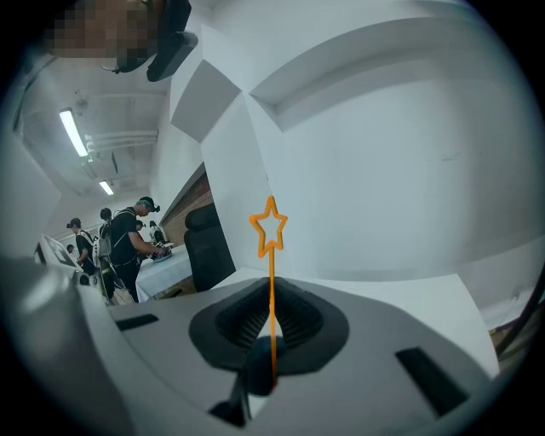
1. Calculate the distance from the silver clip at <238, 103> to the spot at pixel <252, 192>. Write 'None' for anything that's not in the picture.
None
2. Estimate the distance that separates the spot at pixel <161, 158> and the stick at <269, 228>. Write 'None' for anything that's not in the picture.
226 cm
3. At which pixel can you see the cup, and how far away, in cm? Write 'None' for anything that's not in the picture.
None
